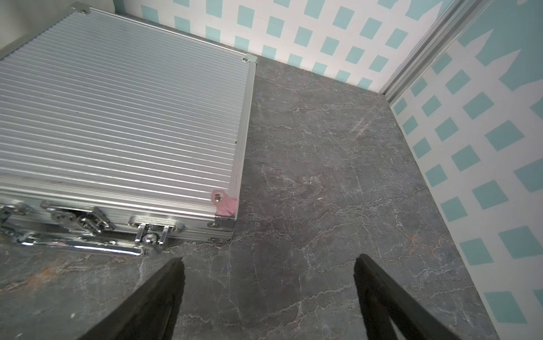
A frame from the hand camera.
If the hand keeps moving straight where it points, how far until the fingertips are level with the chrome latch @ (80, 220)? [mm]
34
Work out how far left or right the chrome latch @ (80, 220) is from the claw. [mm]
left: 125
